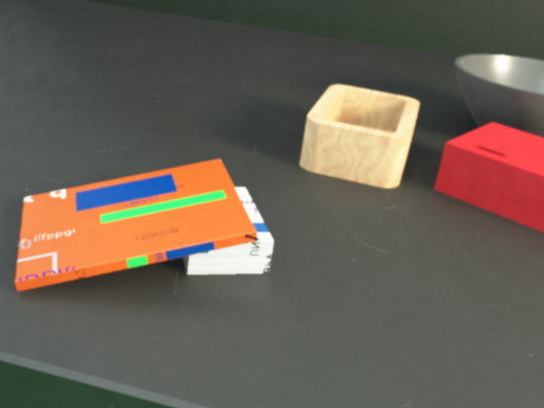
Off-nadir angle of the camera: 64°
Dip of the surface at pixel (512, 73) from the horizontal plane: 63°
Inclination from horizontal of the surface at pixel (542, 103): 70°
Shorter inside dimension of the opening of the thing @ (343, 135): 0.043 m
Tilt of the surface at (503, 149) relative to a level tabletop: 2°
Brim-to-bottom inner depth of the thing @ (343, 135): 0.023 m
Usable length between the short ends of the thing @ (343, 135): 0.073 m
